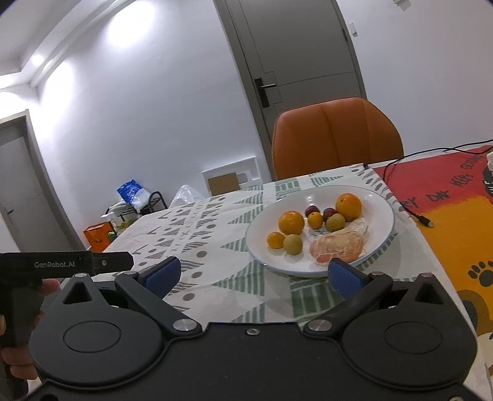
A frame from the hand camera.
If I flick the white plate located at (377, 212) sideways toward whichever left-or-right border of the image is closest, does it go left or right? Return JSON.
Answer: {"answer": "right"}
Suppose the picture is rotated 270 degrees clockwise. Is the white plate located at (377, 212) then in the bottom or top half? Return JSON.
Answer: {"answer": "top"}
